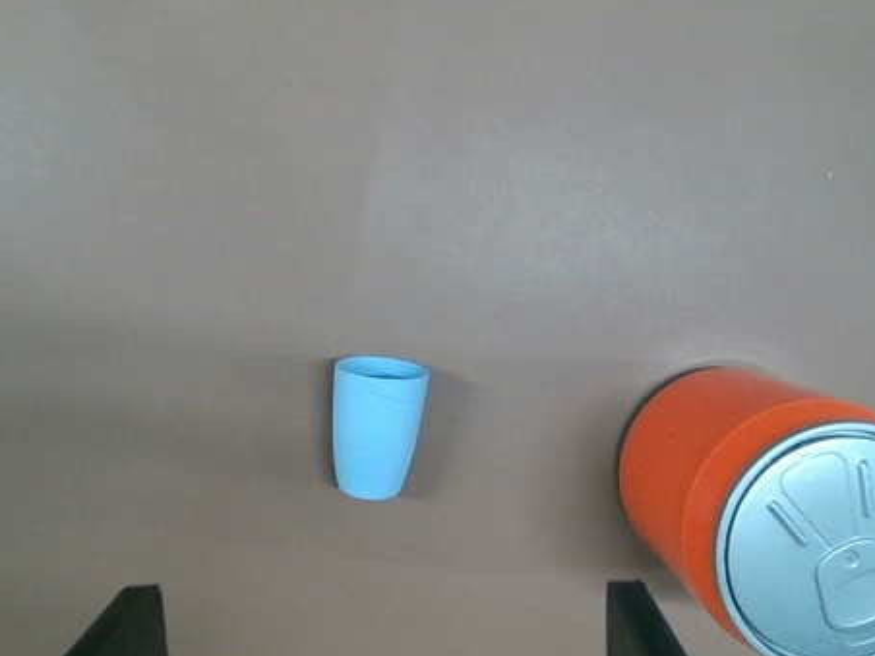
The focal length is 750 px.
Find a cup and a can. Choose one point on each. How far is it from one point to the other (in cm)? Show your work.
Cup: at (378, 391), depth ≈ 58.3 cm
Can: at (812, 523), depth ≈ 45.6 cm
Offset across the image ≈ 28.4 cm
Depth offset = 58.3 - 45.6 = 12.7 cm
Straight-line distance = sqrt(offset across the image^2 + depth offset^2) = sqrt(28.4^2 + 12.7^2) = 31.1 cm
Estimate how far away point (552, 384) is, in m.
0.66
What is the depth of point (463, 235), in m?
0.65
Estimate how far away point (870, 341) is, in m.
0.66
